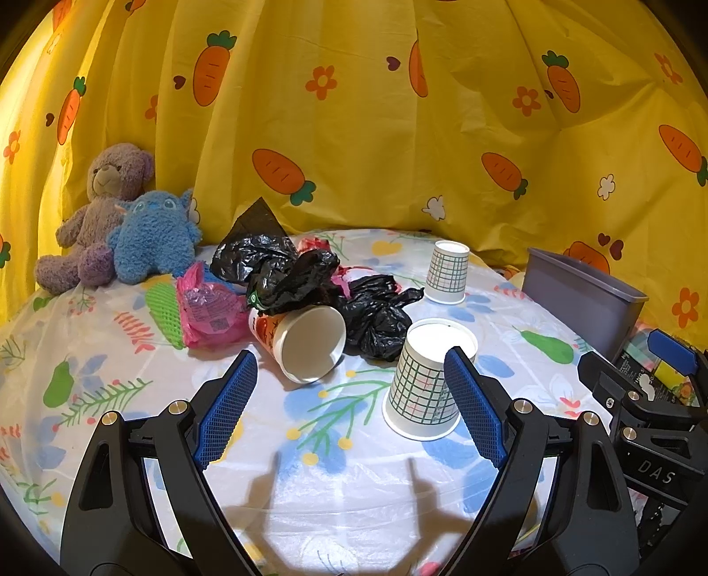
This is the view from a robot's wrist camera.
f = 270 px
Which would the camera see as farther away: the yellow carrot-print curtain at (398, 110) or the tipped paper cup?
I think the yellow carrot-print curtain.
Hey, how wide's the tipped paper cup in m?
Close to 0.075 meters.
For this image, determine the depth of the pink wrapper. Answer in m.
0.216 meters from the camera.
